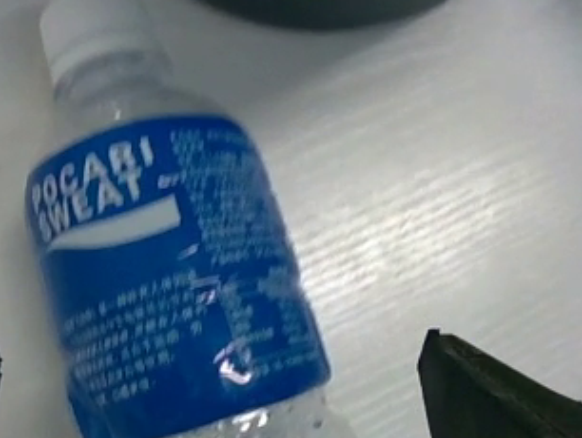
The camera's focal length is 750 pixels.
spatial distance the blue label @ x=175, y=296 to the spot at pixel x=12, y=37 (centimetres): 11.1
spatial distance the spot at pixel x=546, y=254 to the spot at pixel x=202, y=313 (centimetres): 12.5
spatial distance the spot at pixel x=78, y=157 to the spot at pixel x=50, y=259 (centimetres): 2.4
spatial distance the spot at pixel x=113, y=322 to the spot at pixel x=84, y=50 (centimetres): 8.8
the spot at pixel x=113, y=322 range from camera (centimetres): 15.2
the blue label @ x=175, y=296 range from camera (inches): 6.0
